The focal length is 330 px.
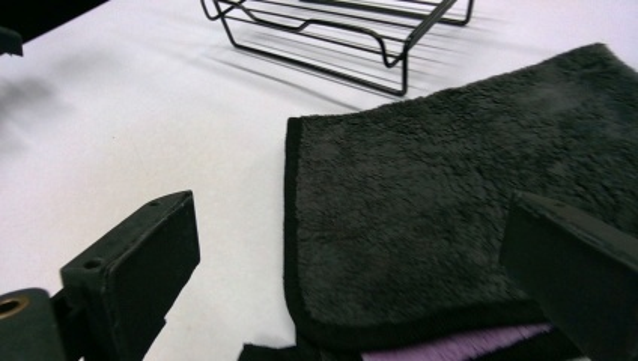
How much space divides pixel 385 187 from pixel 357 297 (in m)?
0.058

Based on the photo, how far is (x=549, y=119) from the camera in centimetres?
17.6

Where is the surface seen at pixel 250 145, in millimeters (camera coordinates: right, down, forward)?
(-49, -25, 236)

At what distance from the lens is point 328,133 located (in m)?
0.201

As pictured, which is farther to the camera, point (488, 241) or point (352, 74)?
point (352, 74)

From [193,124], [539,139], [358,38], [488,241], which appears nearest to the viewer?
[488,241]

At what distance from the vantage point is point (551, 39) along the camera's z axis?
0.246 metres

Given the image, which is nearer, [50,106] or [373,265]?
[373,265]

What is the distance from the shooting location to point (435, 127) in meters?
0.189

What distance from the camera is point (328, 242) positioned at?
0.514 ft

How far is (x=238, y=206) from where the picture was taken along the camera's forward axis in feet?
0.662

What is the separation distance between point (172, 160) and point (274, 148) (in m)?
0.079

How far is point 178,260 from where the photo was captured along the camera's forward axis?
0.270 feet

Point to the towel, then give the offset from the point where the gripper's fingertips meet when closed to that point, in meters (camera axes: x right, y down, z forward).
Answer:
[458, 197], offset (0.058, 0.002, 0.044)

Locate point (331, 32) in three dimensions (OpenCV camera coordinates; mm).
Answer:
(13, -144, 318)

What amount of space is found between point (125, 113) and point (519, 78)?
0.315 metres

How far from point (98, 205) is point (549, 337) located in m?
0.265

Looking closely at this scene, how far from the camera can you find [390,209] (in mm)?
161

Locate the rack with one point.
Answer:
(339, 30)
